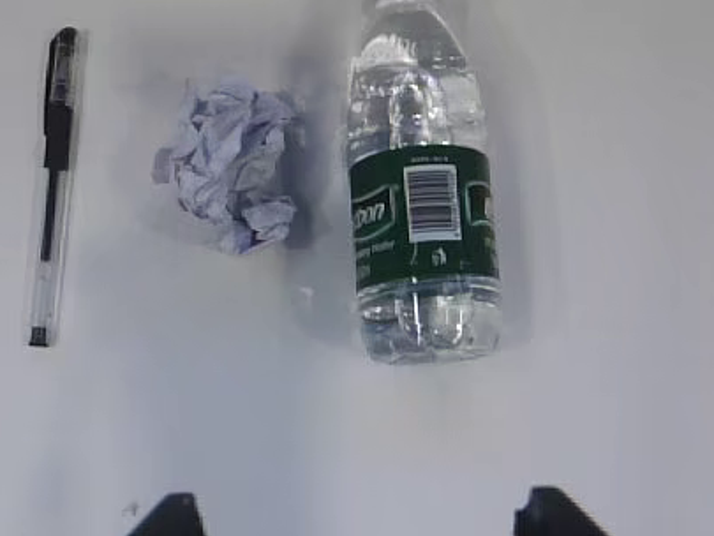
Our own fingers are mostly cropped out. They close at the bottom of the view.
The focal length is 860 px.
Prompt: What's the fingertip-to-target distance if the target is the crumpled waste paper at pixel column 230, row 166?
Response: 25.1 cm

